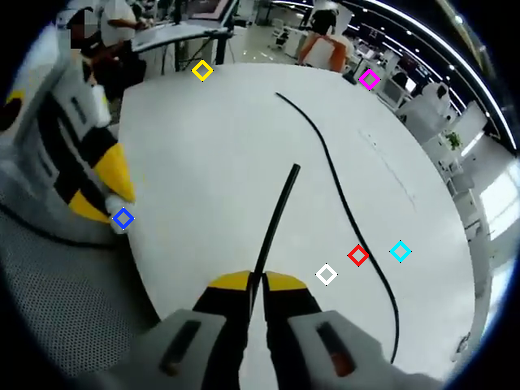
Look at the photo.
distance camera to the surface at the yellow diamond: 41.8 cm
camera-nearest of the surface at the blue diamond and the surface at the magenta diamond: The surface at the blue diamond
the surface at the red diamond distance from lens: 22.9 cm
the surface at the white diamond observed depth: 20.6 cm
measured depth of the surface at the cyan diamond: 24.7 cm
